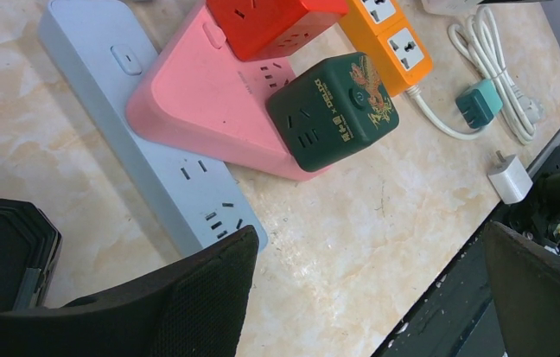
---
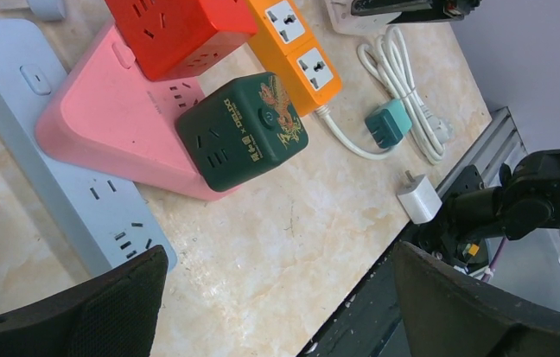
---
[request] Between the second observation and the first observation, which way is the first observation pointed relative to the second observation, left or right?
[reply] Left
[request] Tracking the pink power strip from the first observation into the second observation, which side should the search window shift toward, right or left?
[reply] Left
